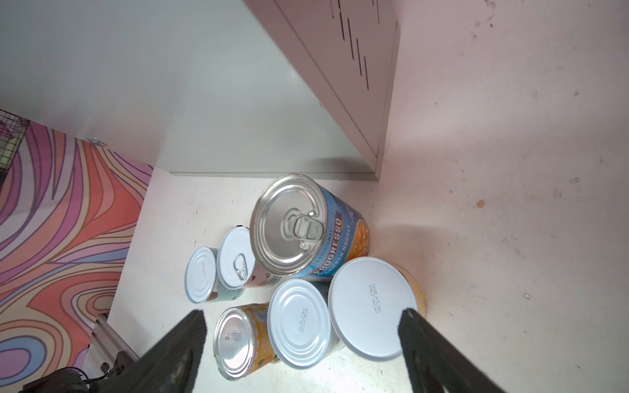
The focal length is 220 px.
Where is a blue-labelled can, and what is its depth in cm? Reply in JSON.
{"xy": [309, 231], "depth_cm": 18.3}
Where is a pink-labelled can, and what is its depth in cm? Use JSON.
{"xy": [241, 272], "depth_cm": 28.2}
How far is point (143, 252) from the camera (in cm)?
57.7
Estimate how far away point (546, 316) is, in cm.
17.0
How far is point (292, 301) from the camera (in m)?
0.23
